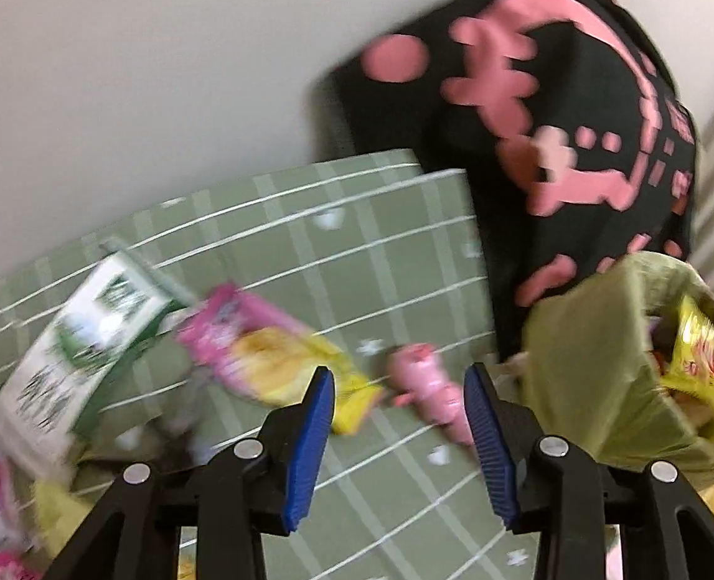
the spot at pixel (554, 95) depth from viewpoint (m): 0.253
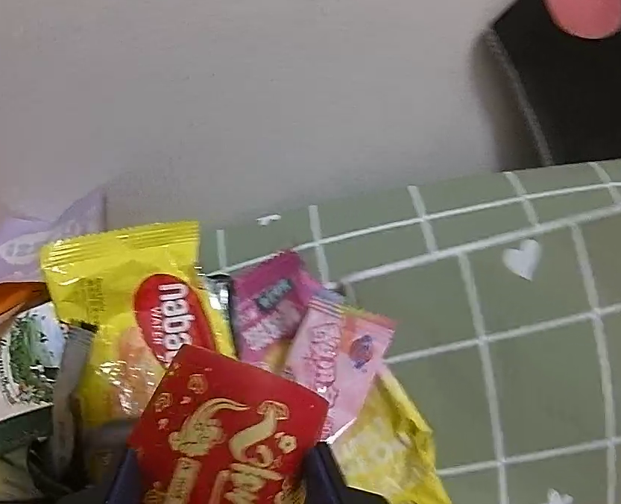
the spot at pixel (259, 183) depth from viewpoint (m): 0.232
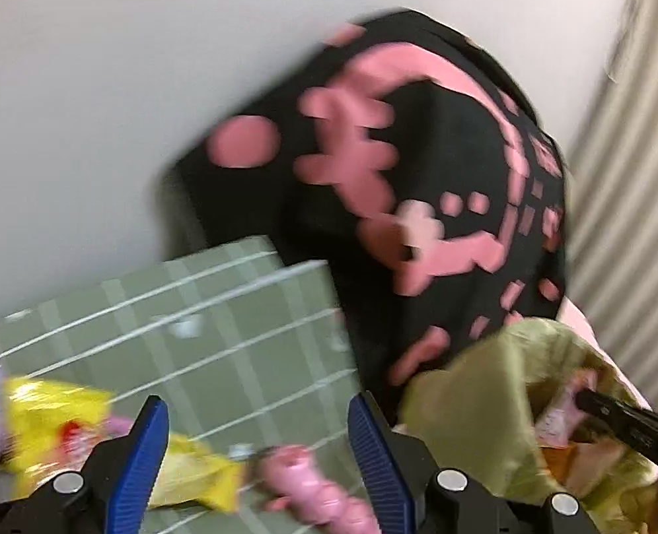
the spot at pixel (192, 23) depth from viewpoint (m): 0.208
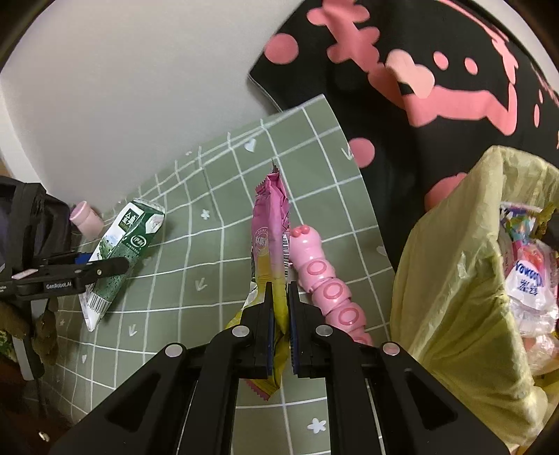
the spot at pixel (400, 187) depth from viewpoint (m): 0.212
